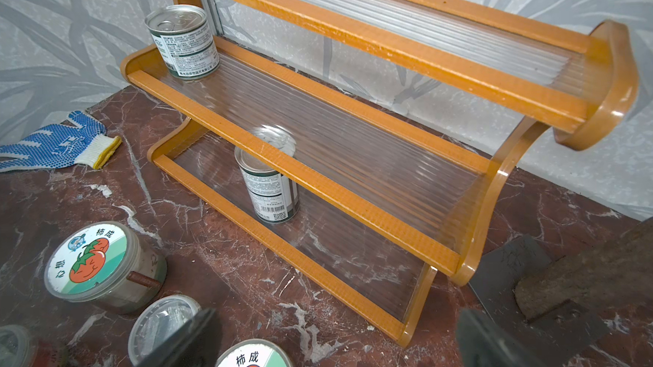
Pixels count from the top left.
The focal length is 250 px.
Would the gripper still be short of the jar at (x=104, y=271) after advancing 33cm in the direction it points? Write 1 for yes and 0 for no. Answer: 0
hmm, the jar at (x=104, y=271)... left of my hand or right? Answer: left
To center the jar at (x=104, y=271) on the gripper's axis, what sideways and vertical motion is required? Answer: left by 25.8cm, down by 12.2cm
